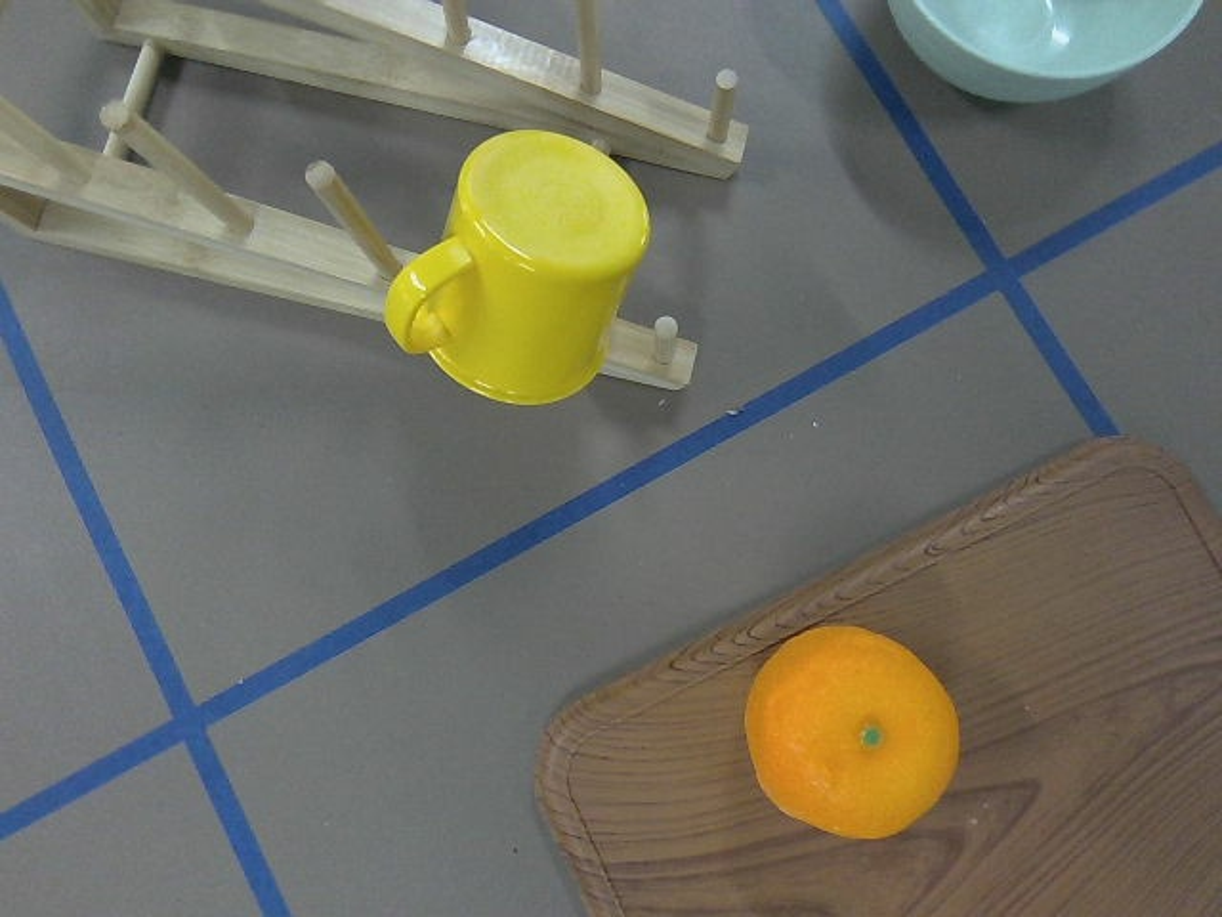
Placing a thin print of this photo face up on a lightbox and looking down, which side would the orange at [850, 725] appear on: right or left?
[1] right
[2] left
1
If the image were rotated 90 degrees counterclockwise, would the orange at [850, 725] be below or above the yellow cup at [510, 300]?
[1] above
[2] below
1
If a level laser beam moves downward across the image from its top, which of the yellow cup at [510, 300] or the orange at [850, 725] does it cross first?
[1] the orange
[2] the yellow cup
2
In image coordinates where y increases downward, which object has the smaller y value: the yellow cup at [510, 300] or the orange at [850, 725]?
[1] the orange
[2] the yellow cup
2
